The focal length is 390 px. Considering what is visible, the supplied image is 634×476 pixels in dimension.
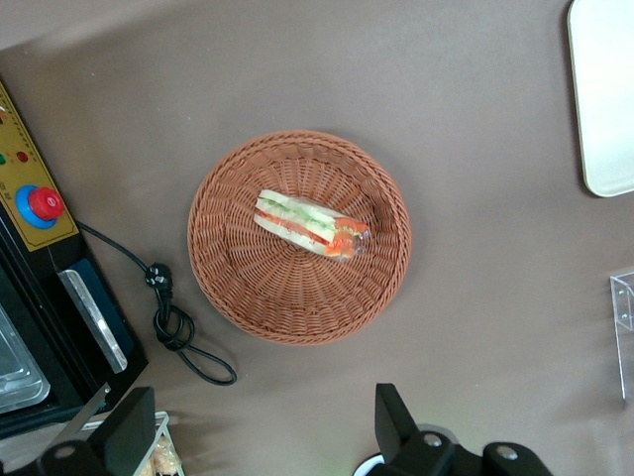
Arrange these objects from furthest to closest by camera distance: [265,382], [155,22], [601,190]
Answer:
[265,382] → [601,190] → [155,22]

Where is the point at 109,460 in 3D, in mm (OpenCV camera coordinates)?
(-61, 63, 110)

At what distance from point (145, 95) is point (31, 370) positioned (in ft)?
1.271

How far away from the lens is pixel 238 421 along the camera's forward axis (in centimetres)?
65.0

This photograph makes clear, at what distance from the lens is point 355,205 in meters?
0.527

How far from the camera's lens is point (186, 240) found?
562 millimetres

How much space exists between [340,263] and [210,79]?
0.989ft

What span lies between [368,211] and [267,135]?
168 millimetres

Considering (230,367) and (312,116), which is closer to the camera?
(312,116)

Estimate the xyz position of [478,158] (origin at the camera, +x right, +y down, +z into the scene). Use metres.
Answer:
(0.217, -0.115, 0.522)

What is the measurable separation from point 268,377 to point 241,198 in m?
0.296

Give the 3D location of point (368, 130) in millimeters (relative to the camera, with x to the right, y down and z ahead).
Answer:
(65, -151, 516)

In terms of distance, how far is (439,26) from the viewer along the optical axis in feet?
1.573

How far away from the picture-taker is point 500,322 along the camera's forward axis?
0.588m

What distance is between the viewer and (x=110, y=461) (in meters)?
0.111

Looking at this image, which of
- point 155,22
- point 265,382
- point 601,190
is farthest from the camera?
point 265,382

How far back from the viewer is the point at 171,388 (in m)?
0.634

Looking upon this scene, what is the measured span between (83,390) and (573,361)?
705 millimetres

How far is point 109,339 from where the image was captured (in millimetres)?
511

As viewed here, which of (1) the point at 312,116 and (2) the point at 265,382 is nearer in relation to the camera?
(1) the point at 312,116

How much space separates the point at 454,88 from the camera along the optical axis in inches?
19.64

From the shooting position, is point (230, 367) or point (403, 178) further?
point (230, 367)

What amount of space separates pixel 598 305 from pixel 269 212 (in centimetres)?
51.0
